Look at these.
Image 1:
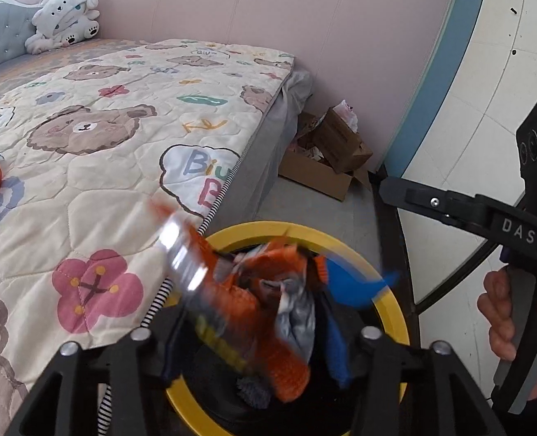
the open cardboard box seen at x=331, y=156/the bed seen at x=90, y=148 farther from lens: The open cardboard box
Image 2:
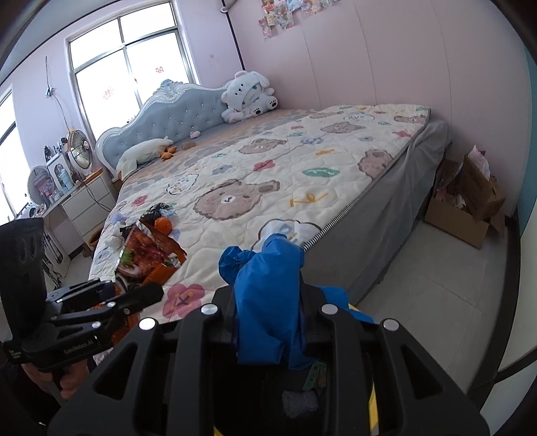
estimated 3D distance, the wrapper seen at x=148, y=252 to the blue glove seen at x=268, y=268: 11.8 centimetres
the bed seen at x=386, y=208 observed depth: 46.0 centimetres
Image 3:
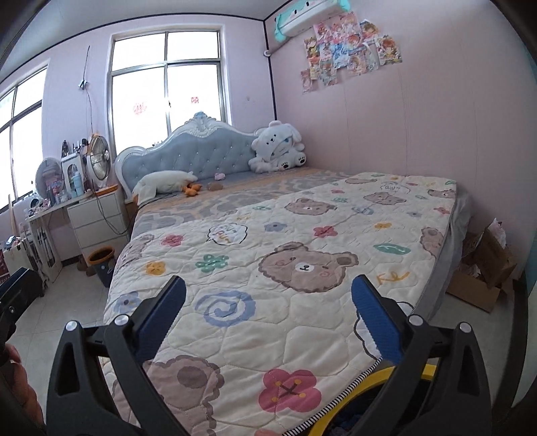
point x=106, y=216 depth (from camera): 147.1 centimetres
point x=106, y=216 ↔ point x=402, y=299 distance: 212.3 centimetres
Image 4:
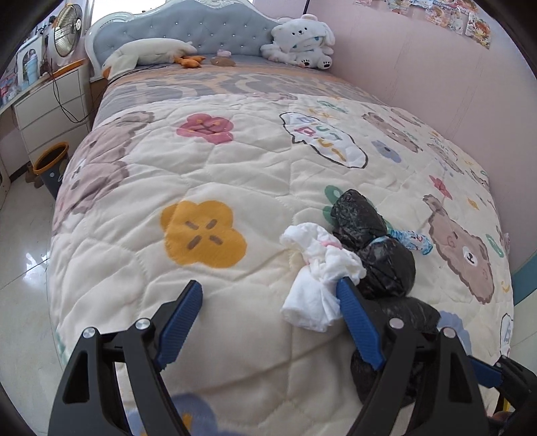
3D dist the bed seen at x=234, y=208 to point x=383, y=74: 185.4 centimetres
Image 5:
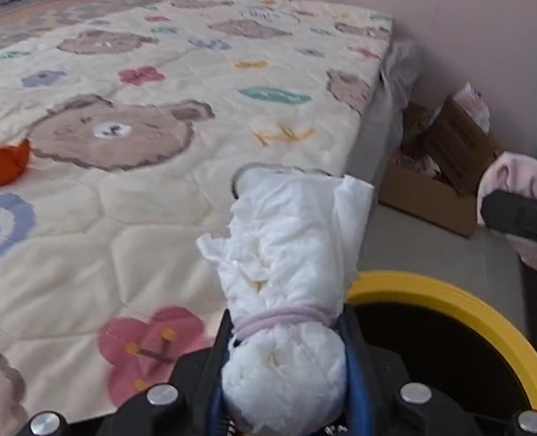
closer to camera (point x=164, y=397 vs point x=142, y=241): Point x=164, y=397
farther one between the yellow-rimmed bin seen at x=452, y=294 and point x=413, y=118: Point x=413, y=118
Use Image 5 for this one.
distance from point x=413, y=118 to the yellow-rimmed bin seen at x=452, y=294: 126.2 centimetres
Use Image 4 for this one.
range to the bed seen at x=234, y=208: 17.4 centimetres
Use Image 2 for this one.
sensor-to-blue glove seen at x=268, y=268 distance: 9.4 centimetres
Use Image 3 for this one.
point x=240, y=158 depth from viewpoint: 234.8 centimetres
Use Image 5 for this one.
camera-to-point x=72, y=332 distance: 22.4 centimetres
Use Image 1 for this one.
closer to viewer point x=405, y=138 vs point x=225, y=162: Point x=225, y=162
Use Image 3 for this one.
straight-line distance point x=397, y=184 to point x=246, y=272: 120.3 centimetres
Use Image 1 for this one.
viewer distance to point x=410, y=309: 75.5 centimetres
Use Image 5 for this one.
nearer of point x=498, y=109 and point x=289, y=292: Point x=289, y=292
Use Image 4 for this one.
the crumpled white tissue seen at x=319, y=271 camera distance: 12.1 centimetres
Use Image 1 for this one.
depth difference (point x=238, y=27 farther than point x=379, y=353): 119.3 centimetres
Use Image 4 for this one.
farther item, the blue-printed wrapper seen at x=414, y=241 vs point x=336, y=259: The blue-printed wrapper seen at x=414, y=241
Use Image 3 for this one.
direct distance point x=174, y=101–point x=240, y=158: 112.5 centimetres
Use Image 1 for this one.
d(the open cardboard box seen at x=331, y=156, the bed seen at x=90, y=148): 126.4 centimetres
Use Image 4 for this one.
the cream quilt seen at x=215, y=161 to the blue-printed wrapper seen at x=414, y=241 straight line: 23.7 centimetres
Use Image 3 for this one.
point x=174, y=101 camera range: 202.5 centimetres
